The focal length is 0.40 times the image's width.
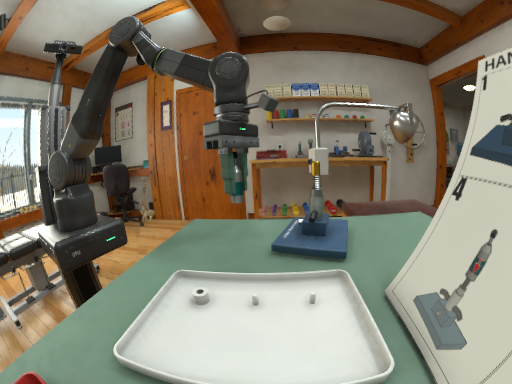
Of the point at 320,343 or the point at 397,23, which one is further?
the point at 397,23

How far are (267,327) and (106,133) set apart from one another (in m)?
4.382

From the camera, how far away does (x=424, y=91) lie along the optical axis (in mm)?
2251

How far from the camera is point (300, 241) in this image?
0.292 meters

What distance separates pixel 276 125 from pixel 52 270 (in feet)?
11.057

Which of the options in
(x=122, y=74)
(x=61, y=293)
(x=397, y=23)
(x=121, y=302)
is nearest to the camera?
(x=121, y=302)

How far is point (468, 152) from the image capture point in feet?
0.388

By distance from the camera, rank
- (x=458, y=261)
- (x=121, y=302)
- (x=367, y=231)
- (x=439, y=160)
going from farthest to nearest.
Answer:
(x=439, y=160)
(x=367, y=231)
(x=121, y=302)
(x=458, y=261)

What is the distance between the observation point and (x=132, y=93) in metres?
3.057

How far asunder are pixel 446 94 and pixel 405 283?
5867 millimetres

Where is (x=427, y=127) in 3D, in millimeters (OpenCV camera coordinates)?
(2760, -1038, 2361)

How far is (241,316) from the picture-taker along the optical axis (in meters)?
0.161

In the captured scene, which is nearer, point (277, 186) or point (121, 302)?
point (121, 302)

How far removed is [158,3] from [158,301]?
8.999ft

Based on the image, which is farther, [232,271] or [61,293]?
[61,293]

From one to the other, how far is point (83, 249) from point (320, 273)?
58.2 centimetres

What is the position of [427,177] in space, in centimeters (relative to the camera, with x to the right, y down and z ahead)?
(279.1, -23.6, 250.4)

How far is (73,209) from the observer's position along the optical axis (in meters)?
0.414

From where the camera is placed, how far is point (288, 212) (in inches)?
100.89

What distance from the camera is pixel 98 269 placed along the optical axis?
144.9 centimetres

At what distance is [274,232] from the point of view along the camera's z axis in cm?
37.8

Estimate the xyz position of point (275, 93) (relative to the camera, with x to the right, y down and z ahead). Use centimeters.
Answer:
(25.8, -130.1, 248.2)

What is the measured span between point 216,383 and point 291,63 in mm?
3186
